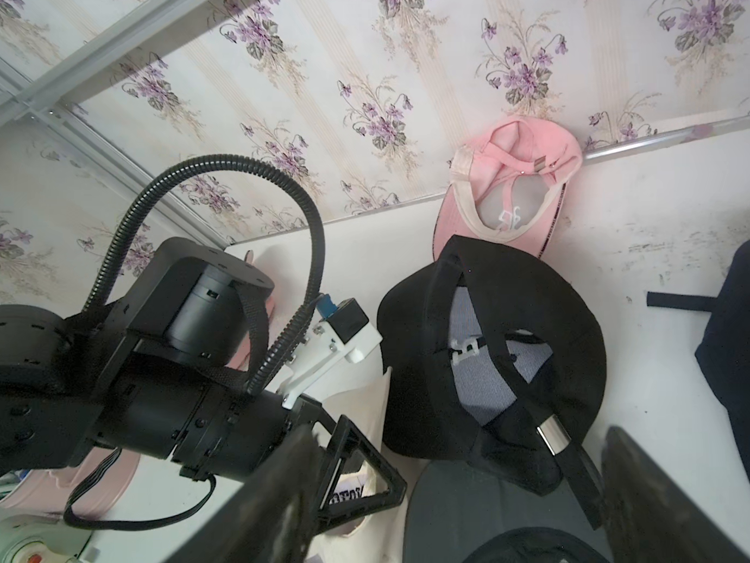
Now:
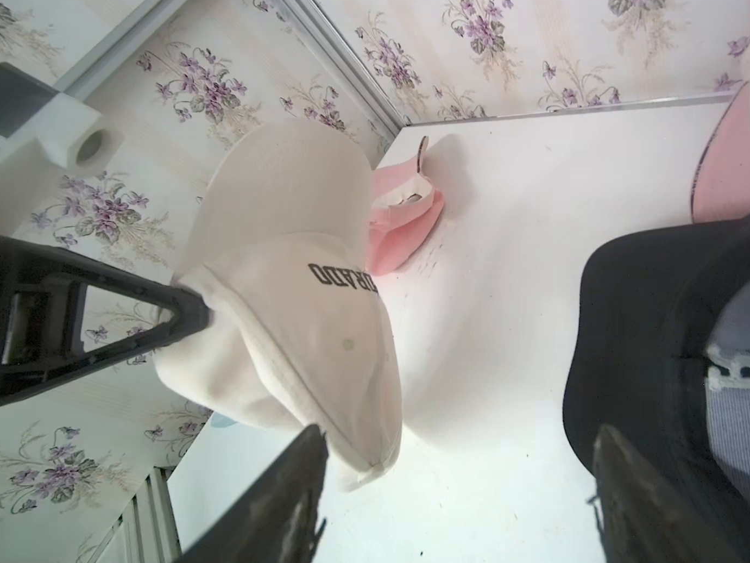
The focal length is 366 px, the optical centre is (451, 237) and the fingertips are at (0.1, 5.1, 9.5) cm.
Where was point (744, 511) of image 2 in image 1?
[475, 426]
